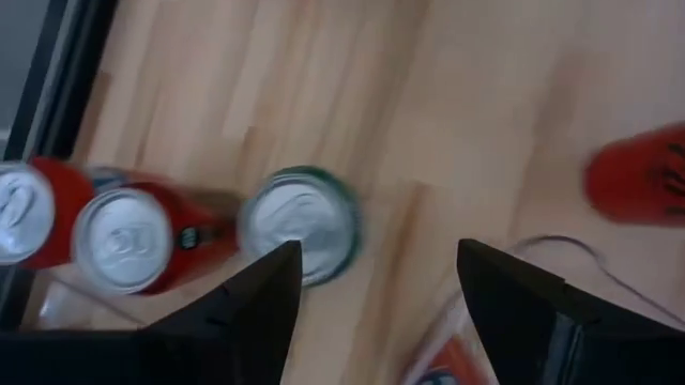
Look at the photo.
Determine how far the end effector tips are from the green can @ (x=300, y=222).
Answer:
Around 6.8 centimeters
